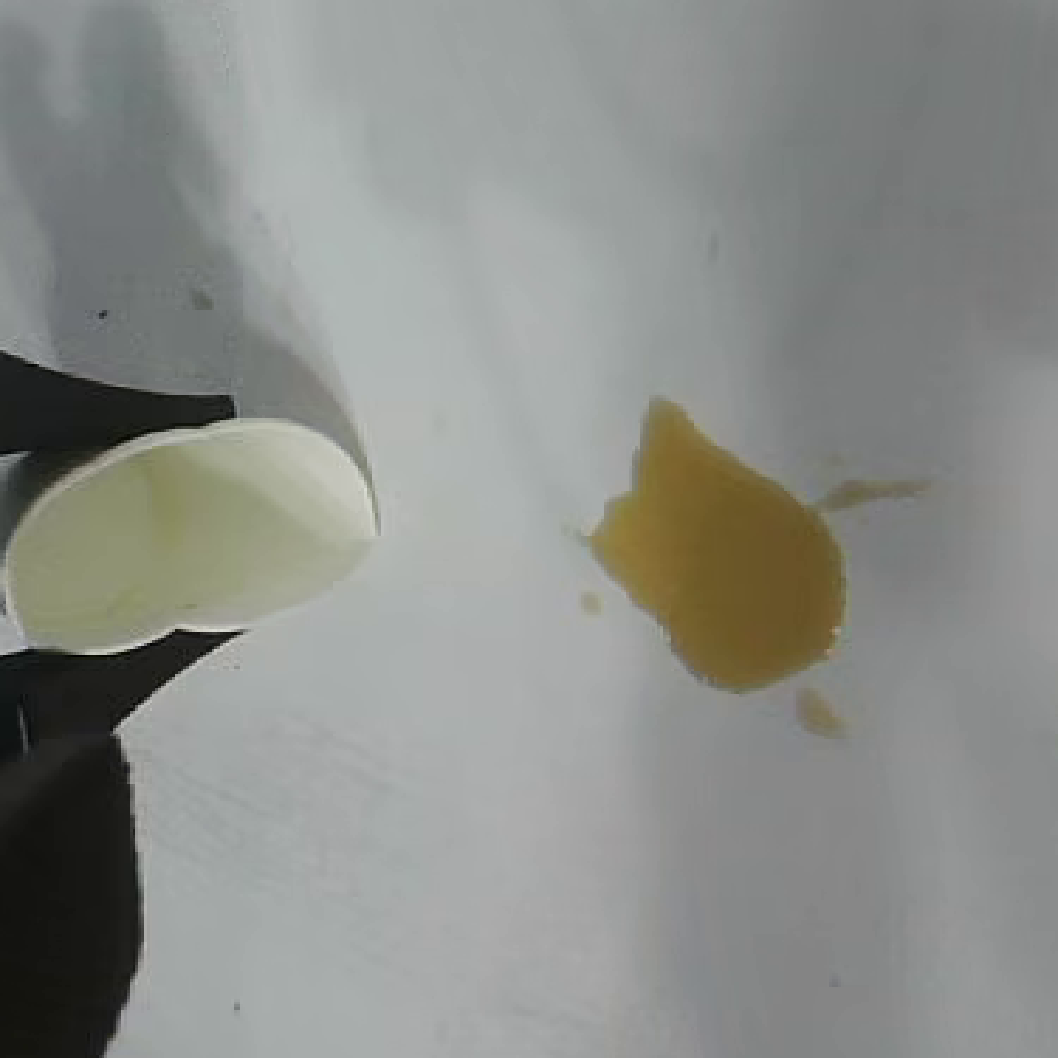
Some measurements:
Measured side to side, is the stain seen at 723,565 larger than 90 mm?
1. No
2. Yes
1
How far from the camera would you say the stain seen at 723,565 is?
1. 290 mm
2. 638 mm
1
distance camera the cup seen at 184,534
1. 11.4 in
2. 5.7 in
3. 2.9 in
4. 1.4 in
1
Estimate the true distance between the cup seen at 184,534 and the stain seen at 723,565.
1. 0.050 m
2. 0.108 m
2
